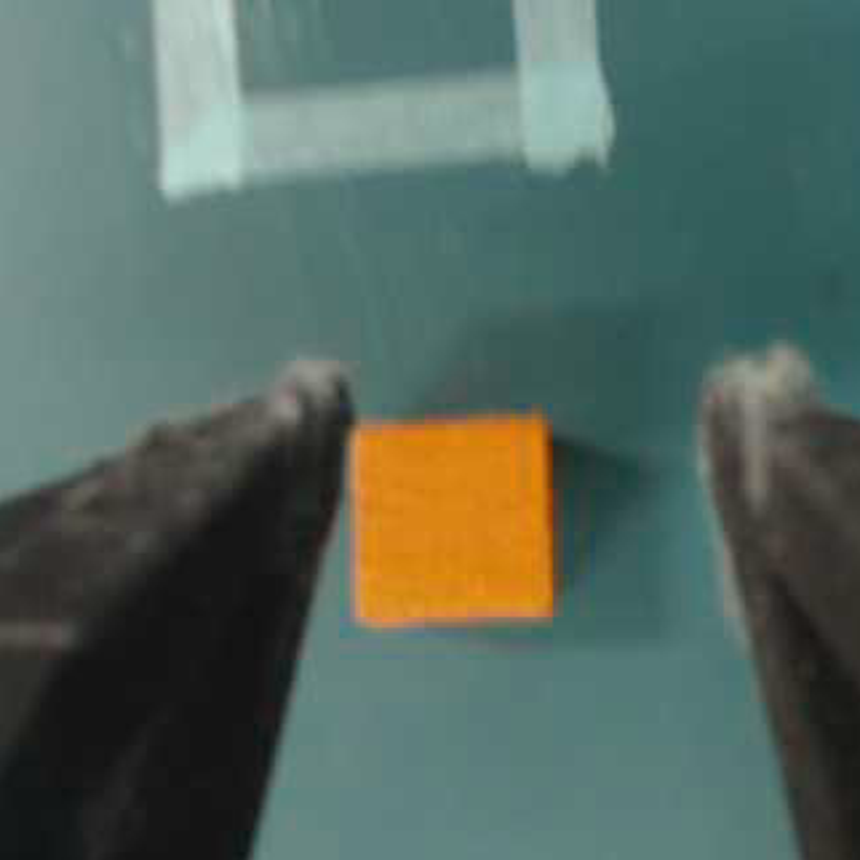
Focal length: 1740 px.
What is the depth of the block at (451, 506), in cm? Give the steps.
True span ≈ 2.5 cm
Endpoints: (448, 420), (457, 622)
Span in pixels = √((457 - 448)² + (622 - 420)²) = 202 px
Depth = focal length × true span / span in pixels = 1740 × 2.5 / 202 = 21.5 cm
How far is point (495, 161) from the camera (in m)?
0.250
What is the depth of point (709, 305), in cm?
24.6
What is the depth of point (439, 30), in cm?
25.3
